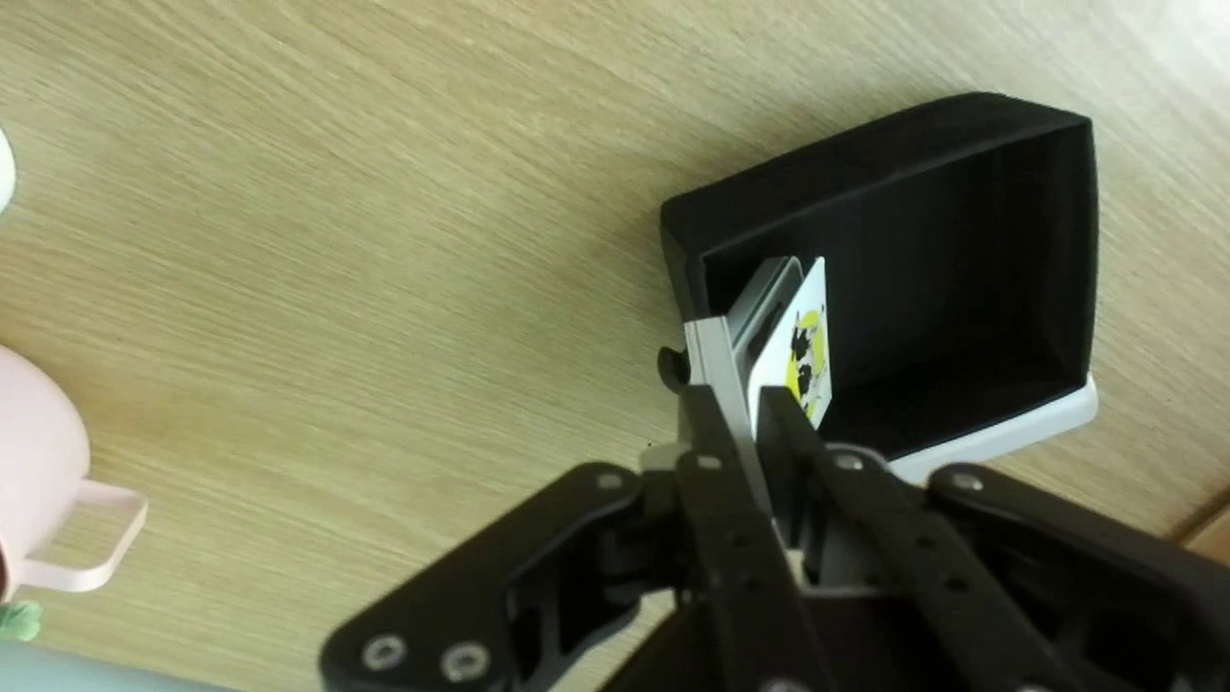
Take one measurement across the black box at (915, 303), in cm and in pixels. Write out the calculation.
True size ~ 15.6 cm
Edge pixels: (853, 129), (963, 436)
Size in the image = sqrt((963 - 853)**2 + (436 - 129)**2) = 326 px
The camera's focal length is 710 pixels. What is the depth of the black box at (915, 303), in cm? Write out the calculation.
Distance from the camera = focal length * true size / size in the image = 710 * 15.6 / 326 = 34.0 cm
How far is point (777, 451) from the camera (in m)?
0.15
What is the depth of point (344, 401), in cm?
36.0
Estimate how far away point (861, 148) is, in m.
0.30
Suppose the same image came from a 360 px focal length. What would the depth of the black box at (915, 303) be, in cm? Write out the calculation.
Distance from the camera = focal length * true size / size in the image = 360 * 15.6 / 326 = 17.2 cm
